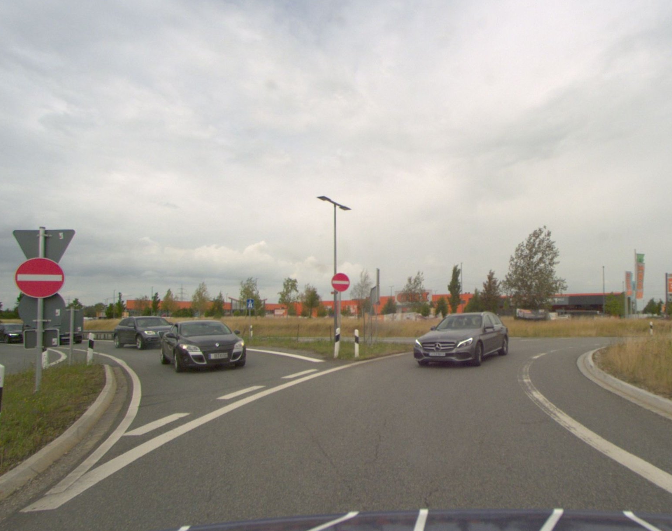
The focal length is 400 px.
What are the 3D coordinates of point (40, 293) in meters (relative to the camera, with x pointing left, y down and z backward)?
(5.17, 0.59, -8.61)

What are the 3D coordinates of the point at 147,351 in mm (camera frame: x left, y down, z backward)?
(8808, 4289, -21538)

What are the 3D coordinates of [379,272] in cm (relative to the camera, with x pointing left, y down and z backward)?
(-198, 28, -1707)

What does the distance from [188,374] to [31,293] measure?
15.3ft

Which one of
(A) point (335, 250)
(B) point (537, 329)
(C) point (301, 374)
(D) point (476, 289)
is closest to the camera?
(C) point (301, 374)

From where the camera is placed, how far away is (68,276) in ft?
29.2

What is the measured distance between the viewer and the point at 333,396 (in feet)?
25.8

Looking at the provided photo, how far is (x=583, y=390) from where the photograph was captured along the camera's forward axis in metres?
6.46

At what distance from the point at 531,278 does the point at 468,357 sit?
34.5 metres

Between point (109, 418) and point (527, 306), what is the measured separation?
134 ft

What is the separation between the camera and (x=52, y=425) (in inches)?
261

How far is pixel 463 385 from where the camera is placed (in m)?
7.97

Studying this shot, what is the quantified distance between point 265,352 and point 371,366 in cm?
706

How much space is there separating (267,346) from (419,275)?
31639 mm

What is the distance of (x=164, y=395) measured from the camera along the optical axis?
9079 mm

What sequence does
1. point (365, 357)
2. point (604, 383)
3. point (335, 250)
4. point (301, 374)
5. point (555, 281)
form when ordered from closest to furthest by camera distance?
point (604, 383) < point (301, 374) < point (365, 357) < point (335, 250) < point (555, 281)

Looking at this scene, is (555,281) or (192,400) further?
(555,281)

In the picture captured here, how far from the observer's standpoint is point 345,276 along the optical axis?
630 inches

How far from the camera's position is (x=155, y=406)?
26.2 feet

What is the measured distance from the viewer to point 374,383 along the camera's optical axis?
8869 mm

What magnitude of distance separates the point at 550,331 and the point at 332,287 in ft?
65.2

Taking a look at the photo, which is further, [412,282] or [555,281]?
[412,282]

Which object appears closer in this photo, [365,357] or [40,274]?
[40,274]
